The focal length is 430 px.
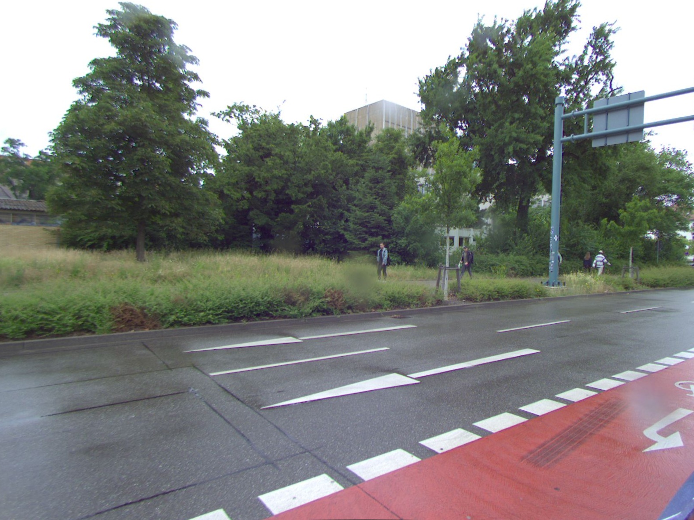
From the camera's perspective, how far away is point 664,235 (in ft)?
135

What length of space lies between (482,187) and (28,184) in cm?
8338

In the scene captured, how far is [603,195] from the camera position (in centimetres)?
3400

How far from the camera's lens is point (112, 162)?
17.6 meters

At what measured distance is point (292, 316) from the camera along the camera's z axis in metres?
9.78

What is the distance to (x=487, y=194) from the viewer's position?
122 feet

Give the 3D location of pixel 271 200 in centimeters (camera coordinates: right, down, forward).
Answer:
(-454, -346, 2623)

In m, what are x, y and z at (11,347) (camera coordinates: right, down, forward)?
(-5.16, 1.30, 6.89)

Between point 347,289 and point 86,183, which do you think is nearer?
point 347,289

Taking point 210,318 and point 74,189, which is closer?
point 210,318

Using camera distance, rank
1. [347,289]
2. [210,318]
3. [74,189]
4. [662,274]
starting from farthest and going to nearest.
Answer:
[662,274], [74,189], [347,289], [210,318]

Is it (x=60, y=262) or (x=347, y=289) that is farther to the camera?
(x=60, y=262)

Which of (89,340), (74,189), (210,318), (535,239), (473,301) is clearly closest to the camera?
(89,340)

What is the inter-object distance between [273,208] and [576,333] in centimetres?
2530

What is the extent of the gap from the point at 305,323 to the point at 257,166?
19512 mm

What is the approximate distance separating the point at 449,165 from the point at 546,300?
5.96 m

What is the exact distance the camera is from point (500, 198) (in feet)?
97.6

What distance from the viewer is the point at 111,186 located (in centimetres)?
2043

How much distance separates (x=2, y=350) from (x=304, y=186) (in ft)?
84.0

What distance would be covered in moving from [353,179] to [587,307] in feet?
74.8

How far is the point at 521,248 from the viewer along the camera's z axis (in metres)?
27.1

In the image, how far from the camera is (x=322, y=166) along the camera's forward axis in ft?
87.3

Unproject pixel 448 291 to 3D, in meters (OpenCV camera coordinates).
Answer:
(3.47, 1.04, 14.52)
